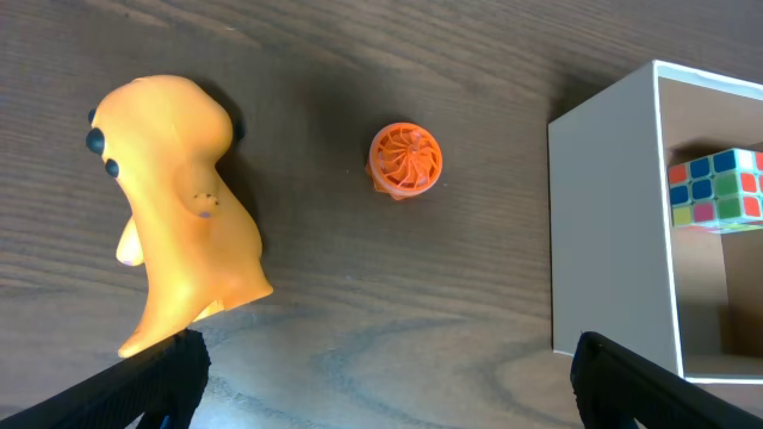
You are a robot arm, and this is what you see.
- If the camera panned right, would the colourful puzzle cube at (717, 182)'s distance from the centre of the view grow?
- No.
- With x growing to the right, is centre_x minus the orange toy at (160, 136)'s x greater than zero?
- Yes.
- If the orange toy is dragged toward the colourful puzzle cube at (717, 182), which side of the orange toy leads, left or right?
- Right.
- Using a heat-style depth colormap where near is light and far is dark, would the orange toy or the colourful puzzle cube at (717, 182) be the lighter patch? Answer the orange toy or the colourful puzzle cube at (717, 182).
- The orange toy.
